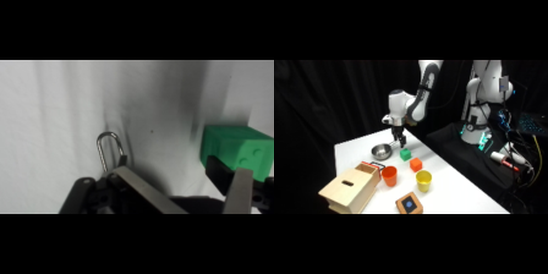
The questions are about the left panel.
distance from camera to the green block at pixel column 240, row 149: 0.154m
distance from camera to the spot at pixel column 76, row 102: 0.203m
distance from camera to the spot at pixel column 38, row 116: 0.214m
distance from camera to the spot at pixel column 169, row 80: 0.183m
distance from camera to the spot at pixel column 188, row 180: 0.223m
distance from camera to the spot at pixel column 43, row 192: 0.257m
